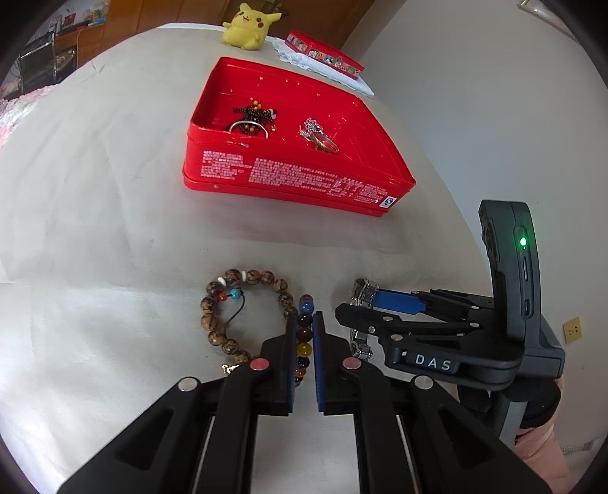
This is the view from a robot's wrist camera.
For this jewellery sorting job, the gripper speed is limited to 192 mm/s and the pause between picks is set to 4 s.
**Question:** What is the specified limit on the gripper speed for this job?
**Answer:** 192 mm/s

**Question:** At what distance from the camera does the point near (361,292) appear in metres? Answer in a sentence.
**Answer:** It's roughly 0.213 m from the lens.

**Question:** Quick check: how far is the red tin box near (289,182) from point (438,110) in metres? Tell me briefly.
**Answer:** Estimated: 1.378 m.

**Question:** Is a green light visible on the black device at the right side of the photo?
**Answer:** Yes, a green light is visible on the device.

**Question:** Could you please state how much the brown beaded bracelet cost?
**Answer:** The price of the bracelet cannot be determined from the photo.

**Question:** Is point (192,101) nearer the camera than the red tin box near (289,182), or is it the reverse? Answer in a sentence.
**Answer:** It's the red tin box near (289,182).

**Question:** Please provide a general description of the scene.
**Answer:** A pale table holds an open red container with jewellery inside, and beaded bracelets lie in front of it. Black gripper jaws reach in from the bottom edge, while another black gripping device is visible on the right. A yellow figure sits at the far end of the table.

